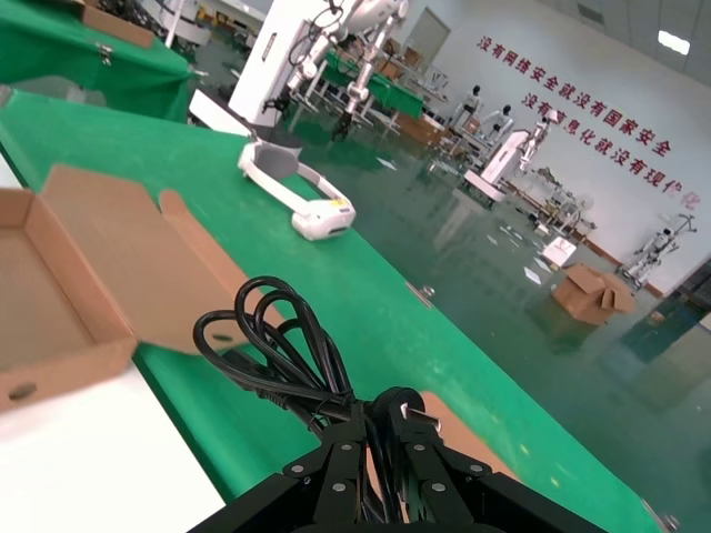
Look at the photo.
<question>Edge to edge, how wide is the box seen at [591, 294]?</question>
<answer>50.8 centimeters</answer>
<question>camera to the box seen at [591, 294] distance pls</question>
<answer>336.0 centimeters</answer>
